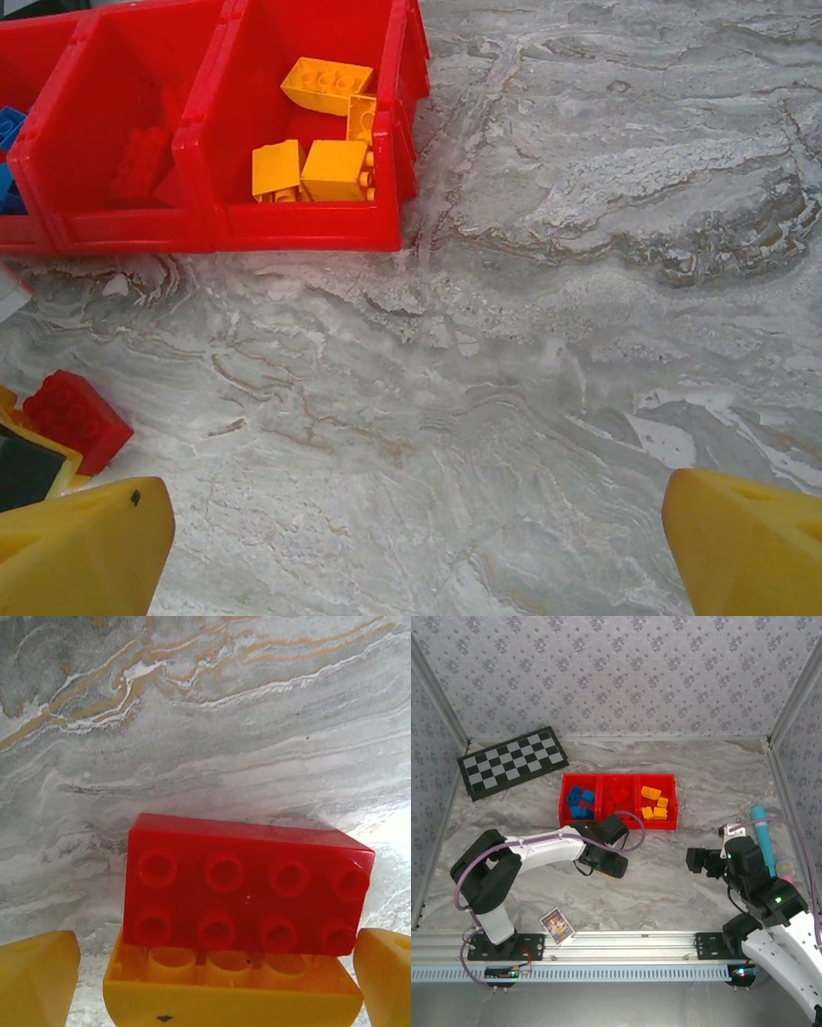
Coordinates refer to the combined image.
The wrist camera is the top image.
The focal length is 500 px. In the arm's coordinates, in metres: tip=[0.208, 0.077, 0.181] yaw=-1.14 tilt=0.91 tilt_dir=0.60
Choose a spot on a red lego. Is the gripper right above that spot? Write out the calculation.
Red lego: at (78, 417)
Spot straight below the gripper: (493, 530)
Error right in the picture ~ -0.239 m
Error up in the picture ~ 0.067 m
Picture right, in the arm's axes = (cos(yaw), sin(yaw)) = (cos(-1.14), sin(-1.14)) = (0.418, -0.909)
Picture up, in the arm's axes = (-sin(yaw), cos(yaw)) = (0.909, 0.418)
Move = error right * picture right + error up * picture up = -0.239 * (0.418, -0.909) + 0.067 * (0.909, 0.418) = (-0.039, 0.245) m
New position = tip + move = (0.208, 0.077) + (-0.039, 0.245) = (0.169, 0.322) m
Distance to move = sqrt((-0.039)**2 + 0.245**2) = 0.248 m
Lined up (within 0.02 m)? 0.248 >= 0.02, so no
